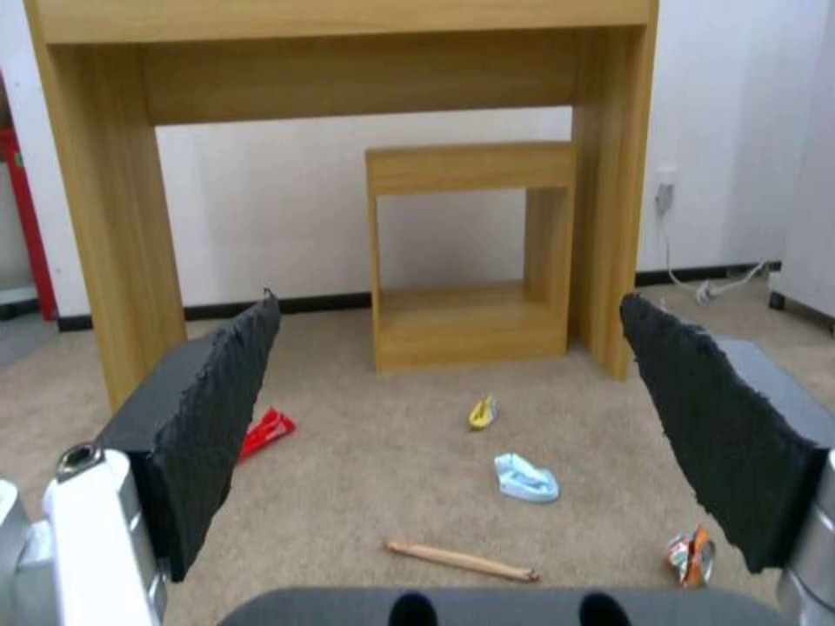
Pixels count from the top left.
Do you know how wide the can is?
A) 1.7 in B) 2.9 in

B)

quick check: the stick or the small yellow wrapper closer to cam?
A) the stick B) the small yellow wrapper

A)

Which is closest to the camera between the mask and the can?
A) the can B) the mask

A)

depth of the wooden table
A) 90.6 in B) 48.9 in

B)

